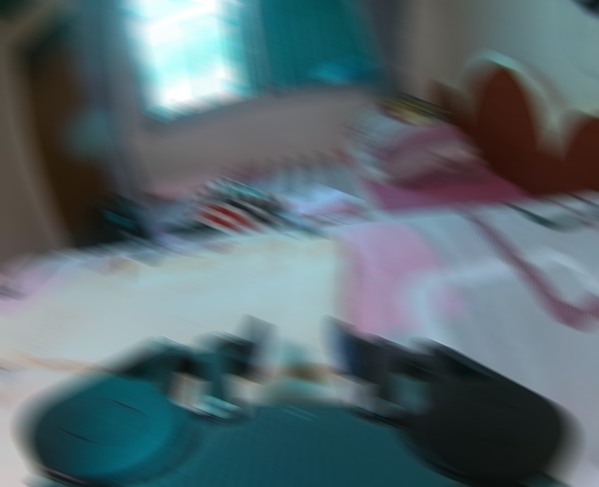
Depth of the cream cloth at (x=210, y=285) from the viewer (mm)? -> I'd estimate 272mm.
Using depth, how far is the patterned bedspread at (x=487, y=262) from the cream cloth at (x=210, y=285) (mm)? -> It comes to 286mm.
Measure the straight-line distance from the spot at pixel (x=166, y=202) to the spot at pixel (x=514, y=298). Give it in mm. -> 1647mm
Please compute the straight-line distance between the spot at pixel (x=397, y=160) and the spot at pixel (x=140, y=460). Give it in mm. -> approx 1246mm
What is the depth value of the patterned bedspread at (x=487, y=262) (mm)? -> Roughly 239mm.
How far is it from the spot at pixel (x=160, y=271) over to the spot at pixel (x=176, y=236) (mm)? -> About 711mm apart.
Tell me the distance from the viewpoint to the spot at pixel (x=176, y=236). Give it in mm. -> Estimated at 956mm.
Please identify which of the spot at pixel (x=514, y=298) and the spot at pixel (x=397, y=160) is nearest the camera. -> The spot at pixel (x=514, y=298) is nearer.
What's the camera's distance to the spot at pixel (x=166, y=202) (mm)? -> 1475mm.
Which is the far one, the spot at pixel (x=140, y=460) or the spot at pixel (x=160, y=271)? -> The farther one is the spot at pixel (x=160, y=271).
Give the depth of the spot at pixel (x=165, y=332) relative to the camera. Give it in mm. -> I'd estimate 223mm.
